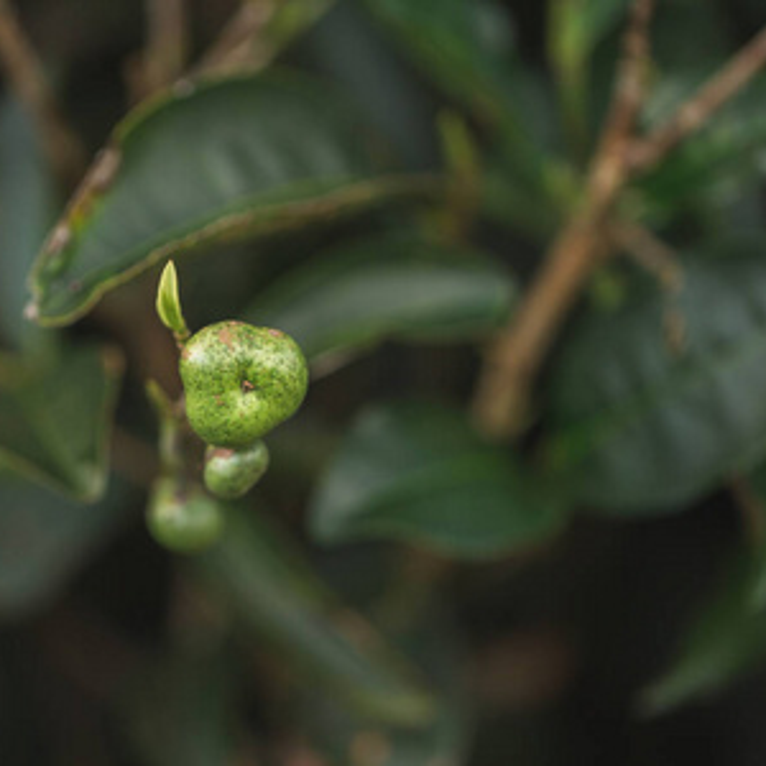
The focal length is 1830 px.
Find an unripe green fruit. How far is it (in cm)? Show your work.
Position in the image: (241, 381)
Edges: (187, 417), (297, 345)
Size in pixels = √((297 - 187)² + (417 - 345)²) = 131 px
Actual size ≈ 1.4 cm
Depth = focal length × actual size / size in pixels = 1830 × 1.4 / 131 = 19.6 cm
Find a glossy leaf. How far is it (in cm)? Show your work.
Position in the image: (205, 185)
Edges: (31, 271), (358, 123)
Size in pixels = √((358 - 31)² + (271 - 123)²) = 359 px
Actual size ≈ 5.1 cm
Depth = focal length × actual size / size in pixels = 1830 × 5.1 / 359 = 26.0 cm
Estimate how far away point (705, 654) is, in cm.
29.0
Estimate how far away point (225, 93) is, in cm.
27.6
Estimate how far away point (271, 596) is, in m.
0.316
